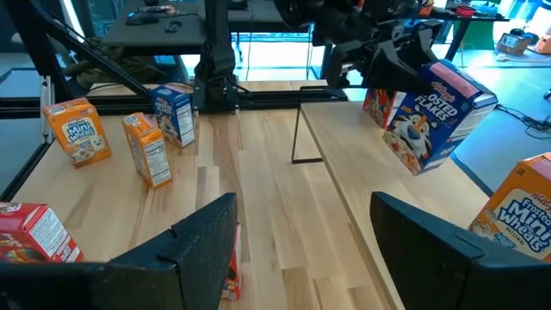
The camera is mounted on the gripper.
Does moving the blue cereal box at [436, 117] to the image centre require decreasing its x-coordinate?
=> Yes.
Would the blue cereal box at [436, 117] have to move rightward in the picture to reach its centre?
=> No.
